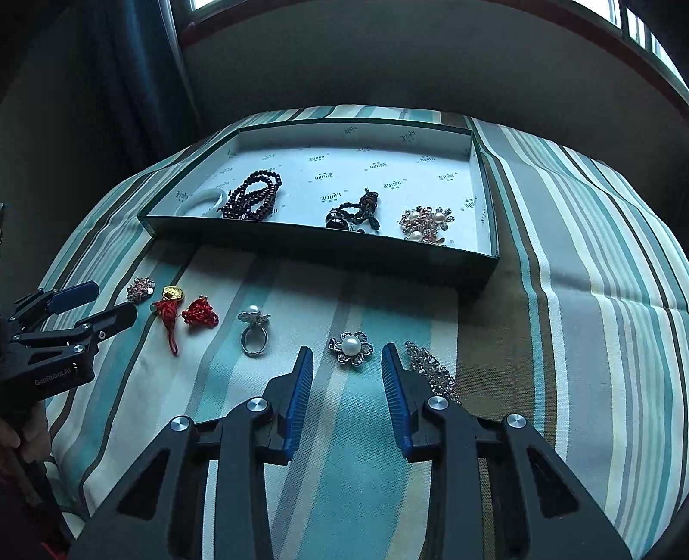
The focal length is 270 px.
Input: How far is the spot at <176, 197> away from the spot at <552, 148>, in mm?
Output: 630 mm
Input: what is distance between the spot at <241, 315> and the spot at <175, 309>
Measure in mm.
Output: 64 mm
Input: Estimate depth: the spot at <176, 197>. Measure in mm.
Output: 256 mm
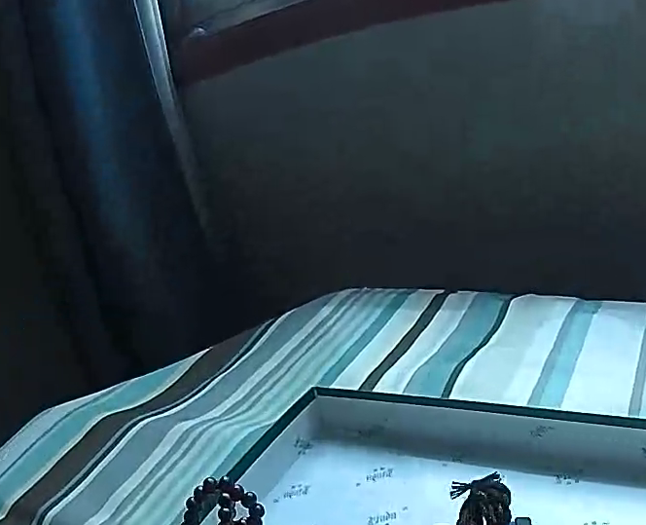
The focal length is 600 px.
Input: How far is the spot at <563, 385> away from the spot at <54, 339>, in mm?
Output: 875 mm
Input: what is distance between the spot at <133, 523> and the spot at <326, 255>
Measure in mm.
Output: 652 mm
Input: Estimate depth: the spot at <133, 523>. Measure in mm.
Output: 408 mm
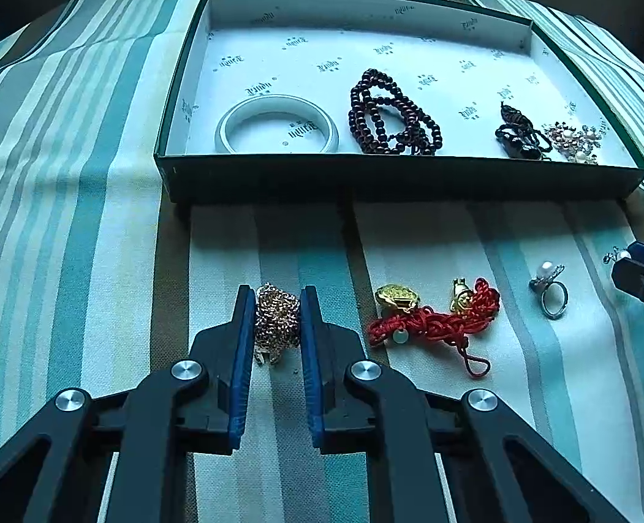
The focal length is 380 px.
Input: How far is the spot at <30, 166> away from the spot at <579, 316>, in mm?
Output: 336 mm
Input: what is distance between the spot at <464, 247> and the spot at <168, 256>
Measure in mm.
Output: 148 mm
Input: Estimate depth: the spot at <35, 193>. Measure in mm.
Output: 170 mm
